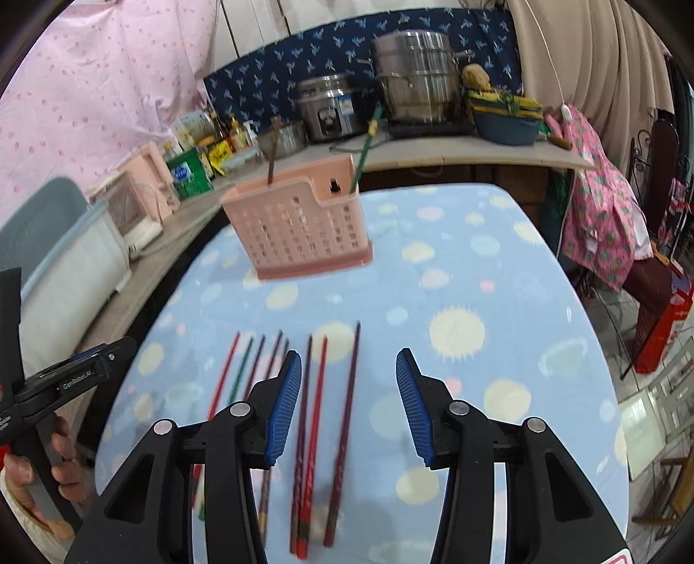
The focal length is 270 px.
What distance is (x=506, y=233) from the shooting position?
36.5cm

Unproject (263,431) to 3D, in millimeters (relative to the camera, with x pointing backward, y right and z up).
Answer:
(-71, -26, -42)

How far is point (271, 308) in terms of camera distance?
36.9cm

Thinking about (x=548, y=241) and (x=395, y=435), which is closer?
(x=395, y=435)

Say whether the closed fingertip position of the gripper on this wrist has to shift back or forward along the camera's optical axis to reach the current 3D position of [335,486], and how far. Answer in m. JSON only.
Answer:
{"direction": "forward", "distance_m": 0.059}

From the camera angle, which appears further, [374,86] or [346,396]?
[374,86]

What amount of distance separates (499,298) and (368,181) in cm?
52.2

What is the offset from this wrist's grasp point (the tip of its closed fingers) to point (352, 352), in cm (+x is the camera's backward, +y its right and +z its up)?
(-15.7, 0.3, -3.0)

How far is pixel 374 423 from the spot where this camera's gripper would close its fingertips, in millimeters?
130

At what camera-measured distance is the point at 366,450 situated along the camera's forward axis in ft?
0.682

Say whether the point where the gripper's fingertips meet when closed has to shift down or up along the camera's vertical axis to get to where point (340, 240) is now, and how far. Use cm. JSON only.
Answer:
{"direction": "up", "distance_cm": 10.7}

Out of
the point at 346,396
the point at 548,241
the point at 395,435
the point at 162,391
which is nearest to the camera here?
the point at 395,435

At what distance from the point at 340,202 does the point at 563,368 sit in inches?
12.66

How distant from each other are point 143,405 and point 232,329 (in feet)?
0.637

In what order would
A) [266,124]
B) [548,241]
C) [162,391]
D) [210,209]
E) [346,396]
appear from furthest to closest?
[266,124], [548,241], [210,209], [162,391], [346,396]

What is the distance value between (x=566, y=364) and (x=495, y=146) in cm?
67.0

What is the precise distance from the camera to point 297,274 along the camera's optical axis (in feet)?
1.320

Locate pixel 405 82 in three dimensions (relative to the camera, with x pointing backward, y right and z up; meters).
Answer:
(-0.606, 0.168, 0.619)

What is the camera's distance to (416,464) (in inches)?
7.42

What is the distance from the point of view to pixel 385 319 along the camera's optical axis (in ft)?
1.010

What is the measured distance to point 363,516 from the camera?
0.536 feet

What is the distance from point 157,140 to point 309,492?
120.7cm

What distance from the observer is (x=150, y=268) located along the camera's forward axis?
0.451m

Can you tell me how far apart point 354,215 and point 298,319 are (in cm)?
15.2

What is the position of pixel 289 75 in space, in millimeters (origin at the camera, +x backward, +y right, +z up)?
(-890, -267, 962)

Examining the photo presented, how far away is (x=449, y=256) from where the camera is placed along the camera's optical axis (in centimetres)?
35.8

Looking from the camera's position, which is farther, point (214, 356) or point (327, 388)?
point (214, 356)
